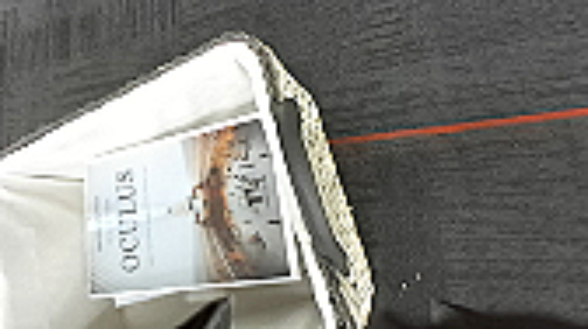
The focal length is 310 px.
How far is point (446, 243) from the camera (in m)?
0.35
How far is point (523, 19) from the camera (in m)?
0.34
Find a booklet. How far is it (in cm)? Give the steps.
Pixel: (190, 229)
Endpoints: (180, 137), (194, 287)
Apparent size = sqrt((194 - 180)**2 + (287 - 137)**2) = 151 px
Physical size ~ 16.7 cm
Depth = focal length * physical size / apparent size = 310 * 16.7 / 151 = 34.3 cm
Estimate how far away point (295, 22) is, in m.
0.43
